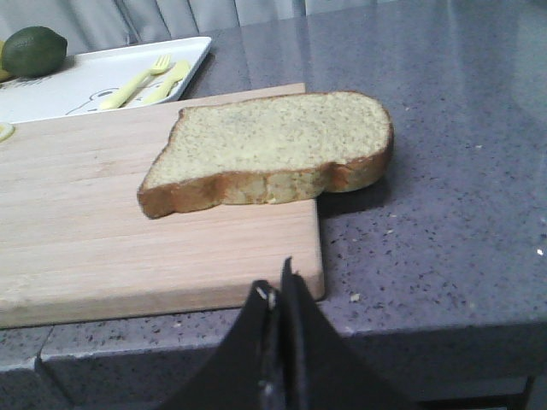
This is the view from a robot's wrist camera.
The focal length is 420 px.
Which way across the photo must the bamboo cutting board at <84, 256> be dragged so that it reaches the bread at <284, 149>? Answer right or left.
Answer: right
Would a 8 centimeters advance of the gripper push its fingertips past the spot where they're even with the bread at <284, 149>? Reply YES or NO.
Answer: NO
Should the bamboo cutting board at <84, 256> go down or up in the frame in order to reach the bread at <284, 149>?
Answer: up
